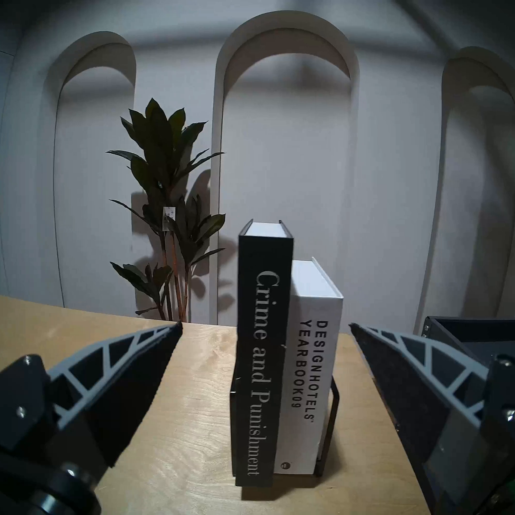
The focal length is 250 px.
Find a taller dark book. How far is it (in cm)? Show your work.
Position in the image: (263, 356)
Edge pixels: (236, 353), (284, 356)
Size in the image = sqrt((284 - 236)^2 + (356 - 353)^2) = 48 px
Real size ≈ 3.9 cm
Depth = focal length * real size / size in the image = 250 * 3.9 / 48 = 20.3 cm
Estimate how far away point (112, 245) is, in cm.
170.8
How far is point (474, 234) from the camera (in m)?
1.555
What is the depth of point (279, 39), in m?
1.399
